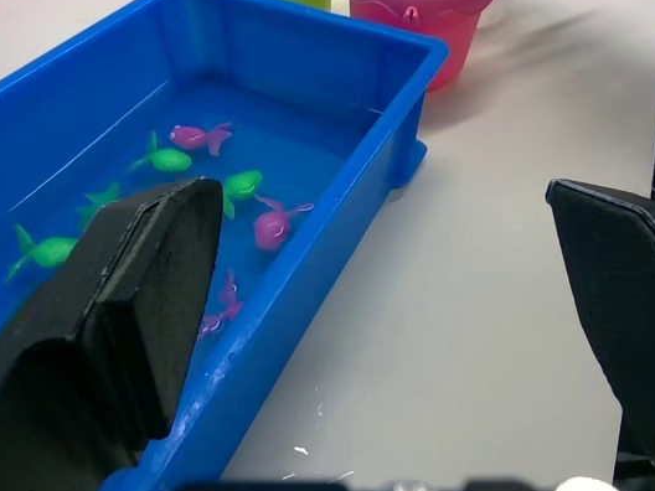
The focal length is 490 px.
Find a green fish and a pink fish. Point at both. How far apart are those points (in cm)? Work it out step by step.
Green fish: at (53, 249), depth ≈ 25.9 cm
Pink fish: at (189, 138), depth ≈ 31.5 cm
Difference in the image plane ≈ 8.8 cm
Depth difference = 31.5 - 25.9 = 5.6 cm
Distance = √(difference in the image plane² + depth difference²) = √(8.8² + 5.6²) = 10.4 cm
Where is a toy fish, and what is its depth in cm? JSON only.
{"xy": [272, 227], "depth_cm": 26.9}
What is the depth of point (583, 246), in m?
0.087
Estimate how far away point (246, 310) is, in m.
0.166
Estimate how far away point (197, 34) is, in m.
0.328
